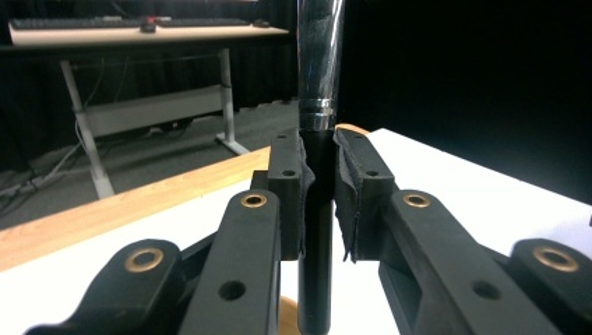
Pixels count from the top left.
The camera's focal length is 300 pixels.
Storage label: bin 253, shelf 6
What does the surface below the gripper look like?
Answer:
A white tabletop with a wood-coloured edge.
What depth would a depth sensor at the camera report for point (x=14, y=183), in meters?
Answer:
1.55 meters.
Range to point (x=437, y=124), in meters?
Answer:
0.96 meters.
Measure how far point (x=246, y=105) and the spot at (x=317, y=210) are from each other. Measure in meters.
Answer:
2.45 meters.
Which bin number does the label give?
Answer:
The label gives bin 253.
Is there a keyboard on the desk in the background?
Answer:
Yes, there is.
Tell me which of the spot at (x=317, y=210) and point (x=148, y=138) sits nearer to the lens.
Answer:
The spot at (x=317, y=210).
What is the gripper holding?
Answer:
A dark rod-like object with a shiny upper part.
